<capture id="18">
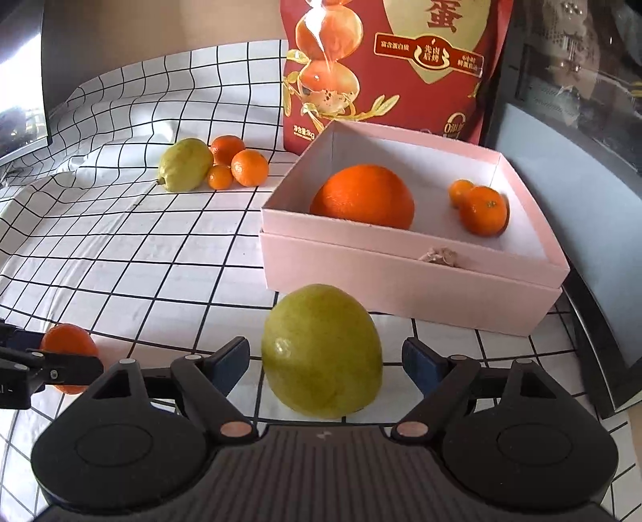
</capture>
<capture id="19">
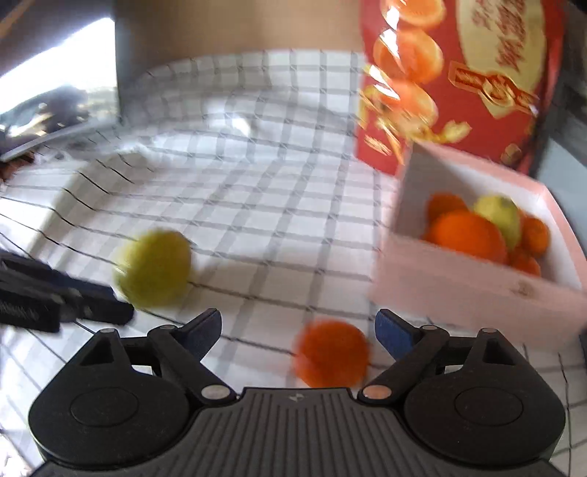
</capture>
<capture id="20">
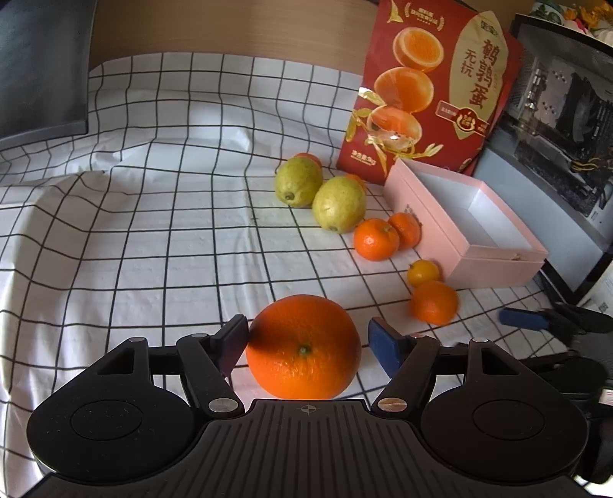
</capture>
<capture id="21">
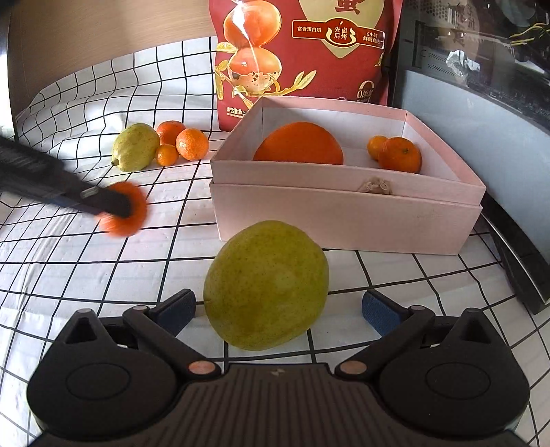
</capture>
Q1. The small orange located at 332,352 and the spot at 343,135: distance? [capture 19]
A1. Roughly 337 millimeters.

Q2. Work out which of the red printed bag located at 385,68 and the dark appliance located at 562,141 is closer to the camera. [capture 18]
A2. The dark appliance, it seems.

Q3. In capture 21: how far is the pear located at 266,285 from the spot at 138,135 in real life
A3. Approximately 270 millimeters.

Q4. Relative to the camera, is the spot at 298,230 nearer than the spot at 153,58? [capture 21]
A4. yes

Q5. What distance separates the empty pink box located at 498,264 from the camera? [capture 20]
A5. It's 295 millimeters away.

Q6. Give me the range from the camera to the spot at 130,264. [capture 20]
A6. Estimated at 235 millimeters.

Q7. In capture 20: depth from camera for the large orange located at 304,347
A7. It's 120 millimeters away.

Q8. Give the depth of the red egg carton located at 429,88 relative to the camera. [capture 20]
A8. Approximately 349 millimeters.

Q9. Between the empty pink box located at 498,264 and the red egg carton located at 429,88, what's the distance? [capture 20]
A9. Looks like 270 millimeters.

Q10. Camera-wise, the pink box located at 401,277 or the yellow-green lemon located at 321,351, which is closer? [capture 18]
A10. Pretty sure it's the yellow-green lemon.

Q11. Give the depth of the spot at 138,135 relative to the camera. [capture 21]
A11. Roughly 264 millimeters from the viewpoint.

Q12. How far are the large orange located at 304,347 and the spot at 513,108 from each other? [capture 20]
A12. Looks like 637 millimeters.

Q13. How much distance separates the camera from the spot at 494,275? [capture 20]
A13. Roughly 308 millimeters.

